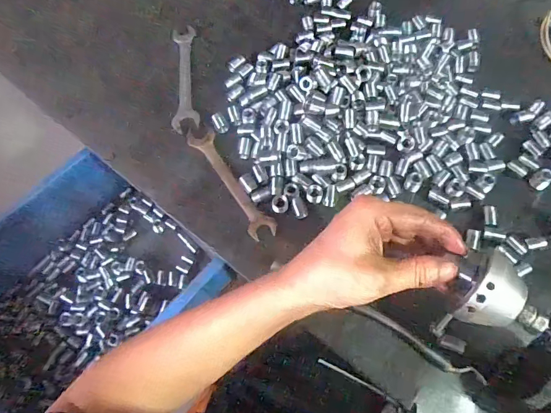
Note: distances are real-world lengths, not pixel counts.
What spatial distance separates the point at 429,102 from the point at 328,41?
0.170 metres

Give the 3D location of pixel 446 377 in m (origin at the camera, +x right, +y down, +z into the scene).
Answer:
(0.172, 0.170, 0.392)

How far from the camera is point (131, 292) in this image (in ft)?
2.095

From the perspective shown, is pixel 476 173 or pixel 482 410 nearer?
pixel 482 410

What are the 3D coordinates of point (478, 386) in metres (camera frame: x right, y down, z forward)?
(0.203, 0.177, 0.390)

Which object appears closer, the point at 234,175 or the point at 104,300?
the point at 234,175

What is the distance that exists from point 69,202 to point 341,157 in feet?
1.631

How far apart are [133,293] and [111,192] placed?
0.695 ft

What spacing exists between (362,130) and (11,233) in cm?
58.6

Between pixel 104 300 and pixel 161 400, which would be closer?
pixel 161 400

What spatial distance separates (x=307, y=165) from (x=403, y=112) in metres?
0.142

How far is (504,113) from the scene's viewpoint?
0.485 metres

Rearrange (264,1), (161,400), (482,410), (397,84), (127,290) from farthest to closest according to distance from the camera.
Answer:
(127,290)
(264,1)
(397,84)
(482,410)
(161,400)

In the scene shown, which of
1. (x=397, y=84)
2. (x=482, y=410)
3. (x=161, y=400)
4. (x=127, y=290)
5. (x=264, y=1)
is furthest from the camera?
(x=127, y=290)

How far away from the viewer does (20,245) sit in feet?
2.113

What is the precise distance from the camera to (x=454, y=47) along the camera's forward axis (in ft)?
1.703

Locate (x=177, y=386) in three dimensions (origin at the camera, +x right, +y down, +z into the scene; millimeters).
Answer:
(-75, 136, 301)

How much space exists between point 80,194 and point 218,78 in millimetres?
357

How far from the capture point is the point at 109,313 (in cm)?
62.3

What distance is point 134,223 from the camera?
69.0cm

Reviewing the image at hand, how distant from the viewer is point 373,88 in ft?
1.578

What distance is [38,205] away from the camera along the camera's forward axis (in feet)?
2.081

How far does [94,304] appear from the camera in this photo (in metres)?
0.627
